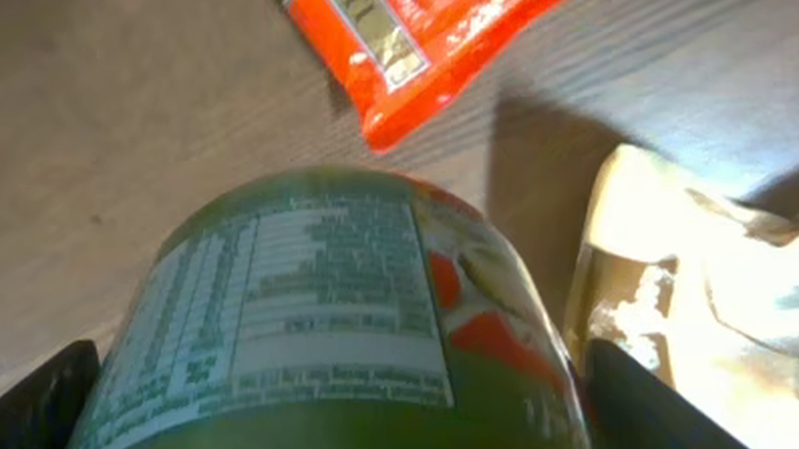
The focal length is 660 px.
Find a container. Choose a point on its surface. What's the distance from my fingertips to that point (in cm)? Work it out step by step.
Where the fingertips would meet: at (347, 375), depth ≈ 9.5 cm
Container: at (339, 361), depth ≈ 6.4 cm
Forward = object depth - fingertip depth = 6.4 - 9.5 = -3.1 cm
Right of the fingertips ≈ -0.1 cm
Down from the fingertips ≈ -1.3 cm
Straight-line distance = √(forward² + right² + down²) = √((-3.1)² + (-0.1)² + (-1.3)²) = 3.4 cm
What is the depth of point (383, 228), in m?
0.084
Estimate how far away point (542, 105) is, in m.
0.278
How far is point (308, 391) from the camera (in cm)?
6.1
